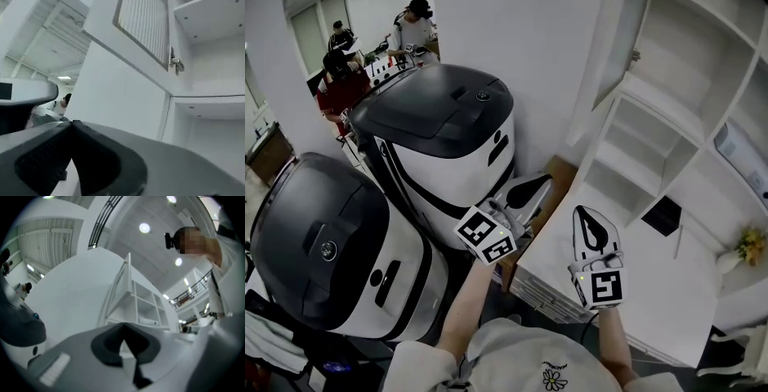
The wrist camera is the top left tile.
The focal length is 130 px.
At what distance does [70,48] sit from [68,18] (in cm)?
109.6

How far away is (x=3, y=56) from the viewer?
0.747 metres

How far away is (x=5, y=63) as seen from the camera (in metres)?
3.335

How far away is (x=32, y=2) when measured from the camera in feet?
2.637

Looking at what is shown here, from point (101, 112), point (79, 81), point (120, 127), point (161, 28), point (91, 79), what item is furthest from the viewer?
point (79, 81)

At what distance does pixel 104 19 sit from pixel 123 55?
0.070 m

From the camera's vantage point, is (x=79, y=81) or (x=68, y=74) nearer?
(x=79, y=81)

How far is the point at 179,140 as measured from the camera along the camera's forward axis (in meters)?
0.436

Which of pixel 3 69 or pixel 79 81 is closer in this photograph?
pixel 79 81

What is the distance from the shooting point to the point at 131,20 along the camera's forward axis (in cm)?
24.3

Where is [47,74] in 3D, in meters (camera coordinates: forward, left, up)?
(4.729, 3.033, 0.843)

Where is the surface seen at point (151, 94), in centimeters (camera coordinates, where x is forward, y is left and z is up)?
(68.9, -14.0, 1.5)

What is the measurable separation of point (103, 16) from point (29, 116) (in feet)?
0.632

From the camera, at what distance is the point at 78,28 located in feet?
6.634

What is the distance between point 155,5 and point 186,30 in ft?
0.852

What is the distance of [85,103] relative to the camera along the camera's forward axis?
104.5 centimetres

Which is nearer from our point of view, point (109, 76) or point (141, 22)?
point (141, 22)

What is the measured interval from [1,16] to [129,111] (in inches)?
49.82

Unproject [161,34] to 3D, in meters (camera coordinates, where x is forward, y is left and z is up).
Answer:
(0.338, -0.113, 0.162)

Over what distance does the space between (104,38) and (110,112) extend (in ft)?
2.190

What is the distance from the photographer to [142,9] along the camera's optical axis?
0.277 metres

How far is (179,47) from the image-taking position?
445mm

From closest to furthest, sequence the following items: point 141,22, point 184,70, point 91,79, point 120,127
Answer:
point 141,22 → point 184,70 → point 120,127 → point 91,79
